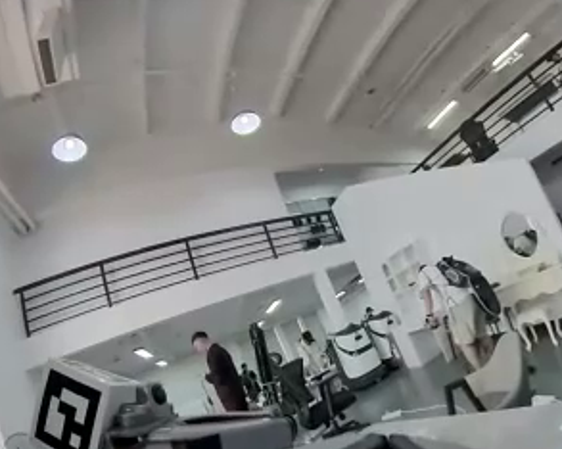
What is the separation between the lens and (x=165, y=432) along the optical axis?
0.640 ft

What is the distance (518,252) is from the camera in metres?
2.760

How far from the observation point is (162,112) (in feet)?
21.073

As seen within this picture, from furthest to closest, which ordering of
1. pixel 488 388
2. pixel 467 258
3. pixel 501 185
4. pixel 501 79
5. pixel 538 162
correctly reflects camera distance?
pixel 501 79, pixel 538 162, pixel 467 258, pixel 501 185, pixel 488 388

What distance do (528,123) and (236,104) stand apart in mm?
6060

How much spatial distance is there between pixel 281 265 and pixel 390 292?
2.204 meters

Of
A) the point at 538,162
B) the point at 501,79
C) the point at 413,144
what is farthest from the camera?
the point at 413,144

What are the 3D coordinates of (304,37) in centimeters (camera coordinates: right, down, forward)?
(24.1, -375.7, 568.1)

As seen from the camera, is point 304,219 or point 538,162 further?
point 304,219

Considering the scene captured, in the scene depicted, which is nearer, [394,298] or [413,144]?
[394,298]

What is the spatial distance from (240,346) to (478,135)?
7051 mm

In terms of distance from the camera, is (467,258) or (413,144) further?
(413,144)

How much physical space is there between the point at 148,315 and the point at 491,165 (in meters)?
5.740

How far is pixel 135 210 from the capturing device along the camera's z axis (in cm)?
589.5

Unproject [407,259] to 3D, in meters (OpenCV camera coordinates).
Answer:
(2.086, 0.549, 4.508)

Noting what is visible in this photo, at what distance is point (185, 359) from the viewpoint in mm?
6358

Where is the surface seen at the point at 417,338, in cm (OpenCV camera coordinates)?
(222.7, 190.4, 421.8)

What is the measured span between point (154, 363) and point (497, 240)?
7.135m

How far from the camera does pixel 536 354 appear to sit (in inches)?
75.74

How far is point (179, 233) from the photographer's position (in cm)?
585.3

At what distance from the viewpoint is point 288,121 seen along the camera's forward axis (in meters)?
7.767

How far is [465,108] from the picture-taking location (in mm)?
7341

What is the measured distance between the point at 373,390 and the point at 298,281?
265.4cm
